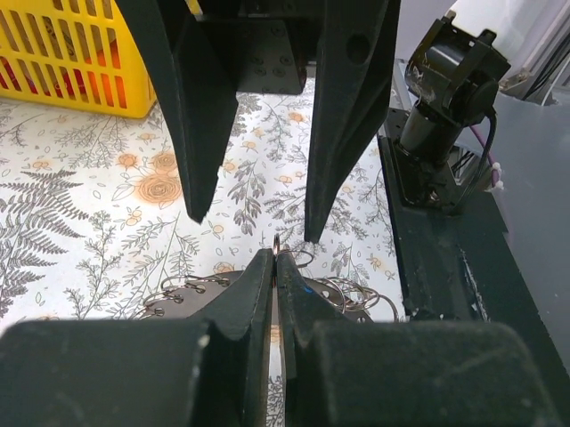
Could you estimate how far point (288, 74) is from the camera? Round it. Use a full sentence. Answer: The camera's distance to point (288, 74) comes out to 17 cm.
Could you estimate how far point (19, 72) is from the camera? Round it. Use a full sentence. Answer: The camera's distance to point (19, 72) comes out to 37 cm.
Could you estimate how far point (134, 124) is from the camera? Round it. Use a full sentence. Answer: The camera's distance to point (134, 124) comes out to 41 cm.
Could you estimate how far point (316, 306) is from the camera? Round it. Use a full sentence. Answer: The camera's distance to point (316, 306) comes out to 9 cm.
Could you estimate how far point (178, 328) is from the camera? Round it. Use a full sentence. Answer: The camera's distance to point (178, 328) comes out to 4 cm.
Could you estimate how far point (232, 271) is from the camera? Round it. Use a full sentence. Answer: The camera's distance to point (232, 271) comes out to 29 cm.
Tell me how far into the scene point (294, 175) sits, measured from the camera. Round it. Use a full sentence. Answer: Point (294, 175) appears at a camera distance of 38 cm.
